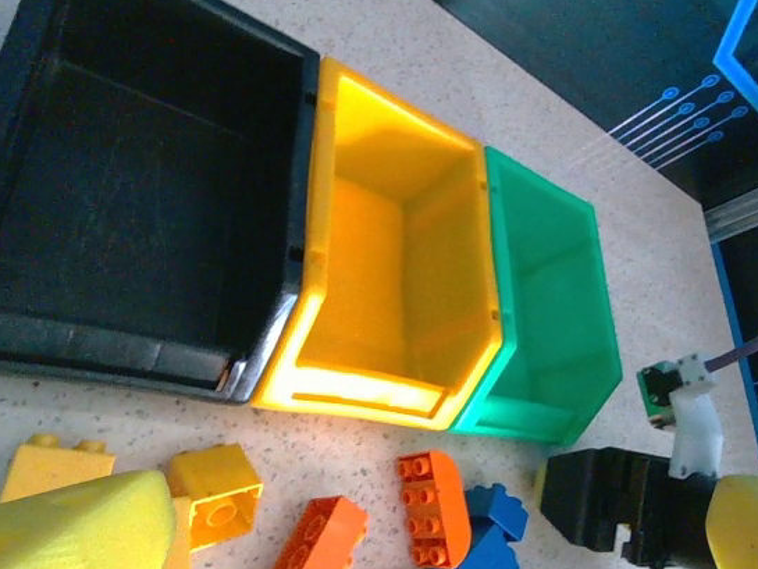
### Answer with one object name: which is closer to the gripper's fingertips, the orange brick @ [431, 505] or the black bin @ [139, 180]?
orange brick

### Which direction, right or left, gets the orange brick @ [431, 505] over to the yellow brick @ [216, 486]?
left

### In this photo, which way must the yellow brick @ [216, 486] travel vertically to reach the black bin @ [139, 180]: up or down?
up

